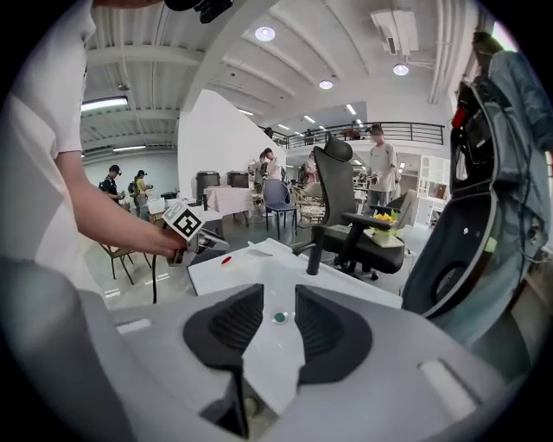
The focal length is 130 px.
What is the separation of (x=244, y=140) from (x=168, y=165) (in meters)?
3.26

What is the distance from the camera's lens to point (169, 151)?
12.887 ft

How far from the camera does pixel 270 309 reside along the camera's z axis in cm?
29.6

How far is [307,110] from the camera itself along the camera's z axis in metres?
5.26

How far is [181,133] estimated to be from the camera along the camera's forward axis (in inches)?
80.01

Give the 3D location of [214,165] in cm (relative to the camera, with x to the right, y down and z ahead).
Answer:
(-171.5, -149.4, 318.7)

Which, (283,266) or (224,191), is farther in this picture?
(224,191)

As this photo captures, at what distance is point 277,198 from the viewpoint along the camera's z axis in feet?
6.74

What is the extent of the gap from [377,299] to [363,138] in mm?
6910

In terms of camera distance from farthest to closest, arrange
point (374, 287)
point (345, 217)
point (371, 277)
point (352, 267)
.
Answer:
point (371, 277) > point (352, 267) > point (345, 217) > point (374, 287)

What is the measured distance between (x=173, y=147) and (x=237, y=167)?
306.1cm

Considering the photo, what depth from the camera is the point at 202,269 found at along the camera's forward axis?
42.0 centimetres

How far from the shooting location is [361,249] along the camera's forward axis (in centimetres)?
59.9

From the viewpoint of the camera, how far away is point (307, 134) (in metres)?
6.34

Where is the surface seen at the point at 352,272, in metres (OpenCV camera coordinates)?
(0.555, 0.387, 0.845)

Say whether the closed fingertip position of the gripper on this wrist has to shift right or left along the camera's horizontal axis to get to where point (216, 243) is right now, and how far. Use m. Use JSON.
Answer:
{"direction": "left", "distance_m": 0.169}

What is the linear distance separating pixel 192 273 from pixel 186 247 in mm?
172

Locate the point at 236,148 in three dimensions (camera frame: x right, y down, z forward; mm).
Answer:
(-1275, -2223, 3608)

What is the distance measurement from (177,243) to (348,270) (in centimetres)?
101.9

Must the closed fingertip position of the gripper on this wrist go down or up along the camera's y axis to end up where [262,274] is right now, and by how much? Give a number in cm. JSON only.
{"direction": "down", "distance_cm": 13.5}

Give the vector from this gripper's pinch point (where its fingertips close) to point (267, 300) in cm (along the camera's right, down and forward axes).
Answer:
(-2.1, 16.9, 21.6)

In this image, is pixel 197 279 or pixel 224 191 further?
pixel 224 191

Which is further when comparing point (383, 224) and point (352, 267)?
point (352, 267)

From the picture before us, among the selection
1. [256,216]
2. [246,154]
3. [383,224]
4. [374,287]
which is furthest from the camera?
[246,154]

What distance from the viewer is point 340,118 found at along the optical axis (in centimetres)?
524.9

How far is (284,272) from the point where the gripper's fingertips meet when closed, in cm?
36.3

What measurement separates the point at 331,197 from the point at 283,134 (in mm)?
7816
